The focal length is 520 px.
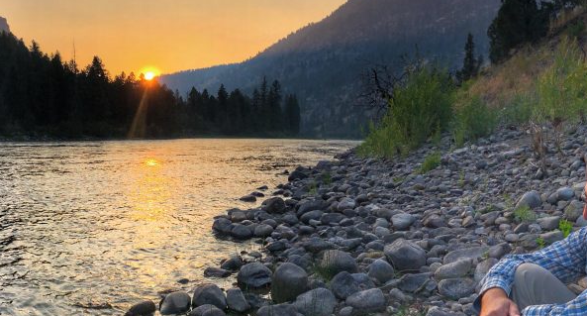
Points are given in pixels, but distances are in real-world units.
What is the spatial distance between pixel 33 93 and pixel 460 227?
83.9 metres

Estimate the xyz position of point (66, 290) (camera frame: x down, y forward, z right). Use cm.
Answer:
(179, 691, -303)

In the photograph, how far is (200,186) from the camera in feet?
57.6

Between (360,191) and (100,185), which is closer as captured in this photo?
(360,191)

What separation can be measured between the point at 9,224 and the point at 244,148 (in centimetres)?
3405

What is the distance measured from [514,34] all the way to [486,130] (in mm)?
27417

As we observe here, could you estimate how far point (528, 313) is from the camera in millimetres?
2294

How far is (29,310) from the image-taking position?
6.21 meters

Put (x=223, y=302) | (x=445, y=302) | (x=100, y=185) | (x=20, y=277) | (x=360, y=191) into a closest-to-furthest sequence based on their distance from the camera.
(x=445, y=302), (x=223, y=302), (x=20, y=277), (x=360, y=191), (x=100, y=185)

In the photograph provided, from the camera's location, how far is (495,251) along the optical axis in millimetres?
5478

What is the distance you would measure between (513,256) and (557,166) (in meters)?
5.99

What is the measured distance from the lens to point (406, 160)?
14705 millimetres

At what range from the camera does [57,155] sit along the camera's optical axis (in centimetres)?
3196

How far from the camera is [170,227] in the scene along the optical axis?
10.9 meters

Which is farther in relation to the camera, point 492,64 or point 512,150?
point 492,64

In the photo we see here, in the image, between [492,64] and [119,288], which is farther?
[492,64]

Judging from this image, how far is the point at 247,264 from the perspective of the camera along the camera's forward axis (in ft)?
23.7

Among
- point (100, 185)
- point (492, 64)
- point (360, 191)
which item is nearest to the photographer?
point (360, 191)

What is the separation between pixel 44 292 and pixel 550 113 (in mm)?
8464

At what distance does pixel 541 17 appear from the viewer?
125 feet

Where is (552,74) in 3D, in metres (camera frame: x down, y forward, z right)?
(-1.51, 9.41, 4.77)

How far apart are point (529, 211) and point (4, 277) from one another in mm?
7264

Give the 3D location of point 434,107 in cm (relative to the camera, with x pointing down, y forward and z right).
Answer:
(-154, 1597, 438)
